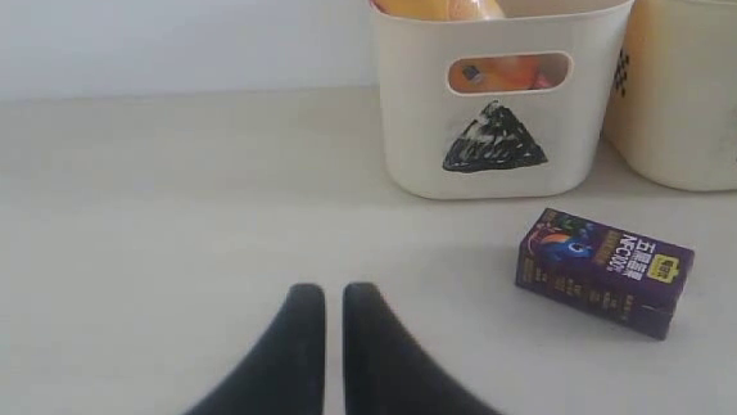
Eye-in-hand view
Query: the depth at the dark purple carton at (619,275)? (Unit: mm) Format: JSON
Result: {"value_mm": 356}
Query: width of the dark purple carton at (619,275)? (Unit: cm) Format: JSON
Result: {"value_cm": 5.5}
